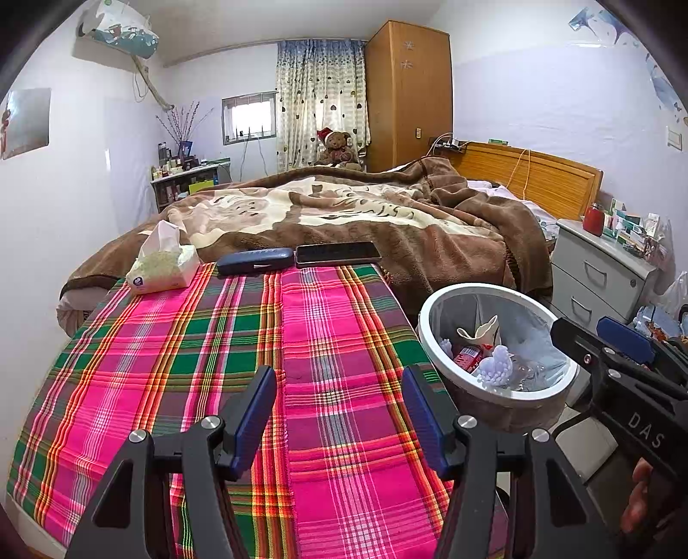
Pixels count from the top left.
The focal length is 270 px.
How far does the tissue pack at (163, 264) lie from the point of view of this shot (meters)? Reply in plain English.
Answer:
The tissue pack at (163, 264) sits about 0.399 meters away.
For this image, determine the depth of the phone at (338, 253). Measure in meters. Reply in plain English.
Answer:
It's about 0.492 meters away.
Roughly how far is the phone at (338, 253) from pixel (356, 260) in the actual scene (meters)? Reply in plain English.
Answer:
Estimated: 0.041 meters.
